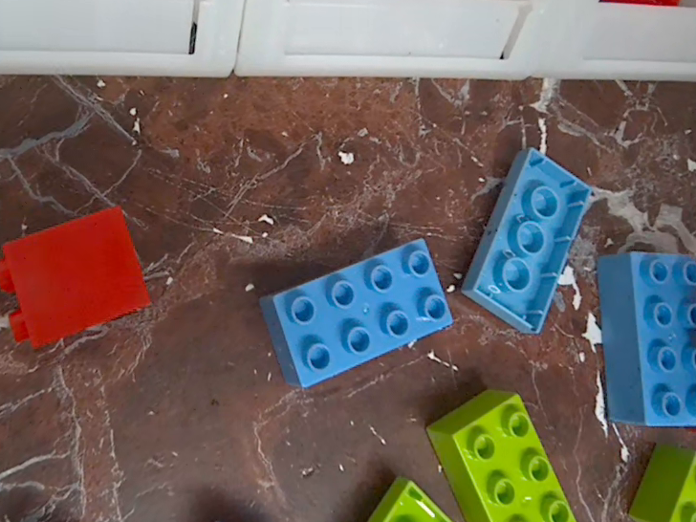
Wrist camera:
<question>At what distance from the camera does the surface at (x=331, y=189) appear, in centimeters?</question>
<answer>About 26.1 cm</answer>
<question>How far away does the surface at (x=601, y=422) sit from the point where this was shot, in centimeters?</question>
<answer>About 30.1 cm</answer>
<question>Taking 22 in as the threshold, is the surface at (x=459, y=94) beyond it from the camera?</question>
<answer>No</answer>
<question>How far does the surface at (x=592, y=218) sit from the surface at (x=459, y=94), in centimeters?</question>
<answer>About 7.8 cm</answer>
